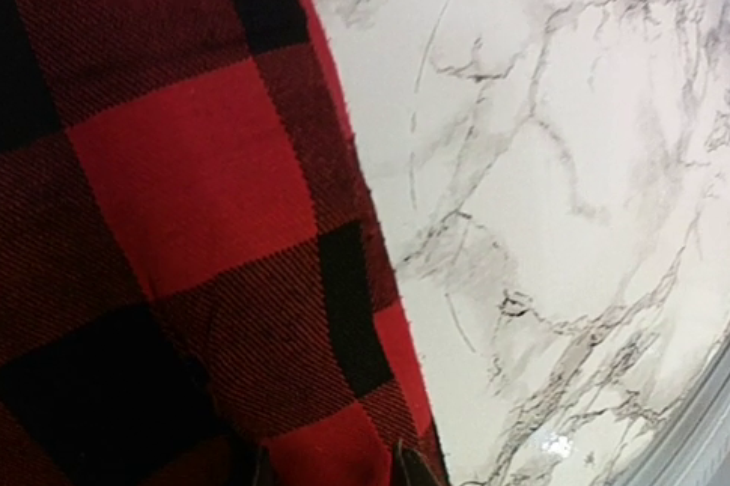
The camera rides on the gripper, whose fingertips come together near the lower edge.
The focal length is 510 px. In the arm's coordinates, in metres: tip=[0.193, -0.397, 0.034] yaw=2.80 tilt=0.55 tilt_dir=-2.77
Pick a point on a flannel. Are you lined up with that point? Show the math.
Flannel: pixel (112, 259)
Going straight down, the gripper lands at: (310, 448)
Error right in the picture ≈ -0.037 m
Error up in the picture ≈ 0.043 m
Picture right, in the arm's axes = (cos(yaw), sin(yaw)) = (cos(2.80), sin(2.80)) = (-0.942, 0.335)
Picture up, in the arm's axes = (-sin(yaw), cos(yaw)) = (-0.335, -0.942)
Move = error right × picture right + error up × picture up = -0.037 × (-0.942, 0.335) + 0.043 × (-0.335, -0.942) = (0.020, -0.053) m
New position = tip + move = (0.193, -0.397) + (0.020, -0.053) = (0.213, -0.450) m
Distance to move = √(0.020² + (-0.053)²) = 0.057 m
Lined up (within 0.02 m)? 0.057 ≥ 0.02, so no
